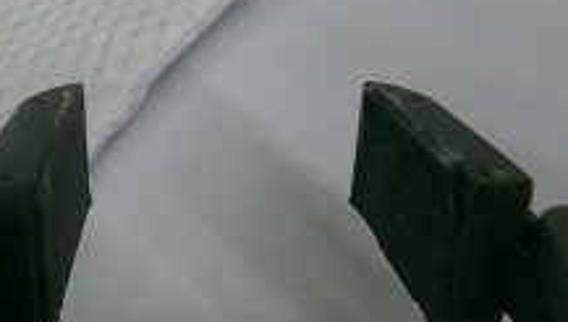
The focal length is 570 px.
How much is the distance from the surface at (119,250) to the surface at (255,113)?
(A) 225 mm
(B) 48 mm
(C) 103 mm
(D) 22 mm
B
Compute the depth of the surface at (255,113) in camera coordinates.
(A) 146 mm
(B) 306 mm
A
For this image, determine the depth of the surface at (302,69).
(A) 317 mm
(B) 72 mm
(C) 665 mm
(D) 151 mm
D
What is the depth value of the surface at (95,150)?
(A) 69 mm
(B) 141 mm
(C) 289 mm
B
Camera-to-surface at (514,43) range?
(A) 152 mm
(B) 241 mm
(C) 381 mm
(D) 604 mm
A
is the surface at (215,142) behind the surface at (480,289) depth-wise
(A) No
(B) Yes
B
